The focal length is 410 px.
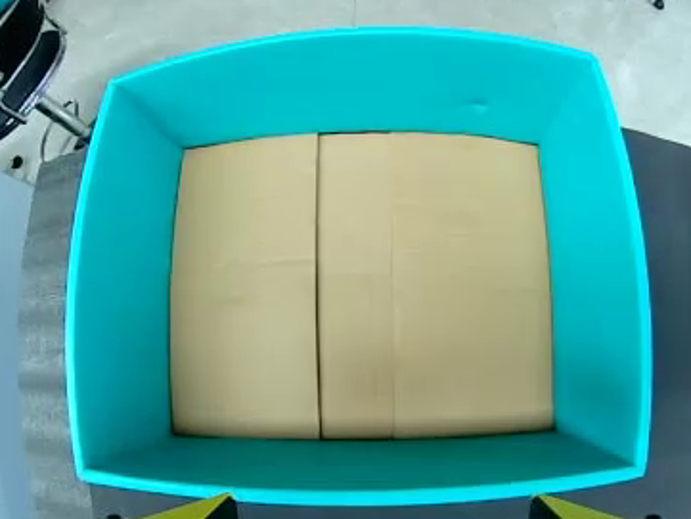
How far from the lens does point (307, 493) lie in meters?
0.189

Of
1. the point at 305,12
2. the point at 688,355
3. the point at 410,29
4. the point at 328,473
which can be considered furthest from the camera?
the point at 305,12

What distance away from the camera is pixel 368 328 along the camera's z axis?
0.338 meters

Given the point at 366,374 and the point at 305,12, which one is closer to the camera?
the point at 366,374

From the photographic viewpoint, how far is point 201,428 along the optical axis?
1.082ft

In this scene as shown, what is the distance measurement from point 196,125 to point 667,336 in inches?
19.94

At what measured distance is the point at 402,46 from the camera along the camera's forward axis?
0.261 m

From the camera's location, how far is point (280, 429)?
32.2cm

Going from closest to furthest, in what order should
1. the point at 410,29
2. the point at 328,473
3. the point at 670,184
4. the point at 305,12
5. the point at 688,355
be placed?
the point at 328,473 → the point at 410,29 → the point at 688,355 → the point at 670,184 → the point at 305,12

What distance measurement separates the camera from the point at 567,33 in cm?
113.2

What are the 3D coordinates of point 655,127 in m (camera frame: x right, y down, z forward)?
(1.047, -0.542, 1.069)

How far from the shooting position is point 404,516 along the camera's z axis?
11.85 inches

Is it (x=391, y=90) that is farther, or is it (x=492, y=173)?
(x=492, y=173)

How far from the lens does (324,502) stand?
0.187 metres

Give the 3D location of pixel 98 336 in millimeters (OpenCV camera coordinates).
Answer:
(-179, 44, 249)

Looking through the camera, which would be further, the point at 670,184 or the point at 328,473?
the point at 670,184

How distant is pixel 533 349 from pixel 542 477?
15.6cm

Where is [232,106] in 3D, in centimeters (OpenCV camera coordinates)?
(-9.9, -13.8, 33.1)

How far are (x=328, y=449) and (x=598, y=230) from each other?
10.39 inches

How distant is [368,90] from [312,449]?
292 millimetres

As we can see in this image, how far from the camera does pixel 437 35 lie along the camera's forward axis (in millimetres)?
246

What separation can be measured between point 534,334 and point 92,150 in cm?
39.4

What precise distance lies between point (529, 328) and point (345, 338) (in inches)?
6.40
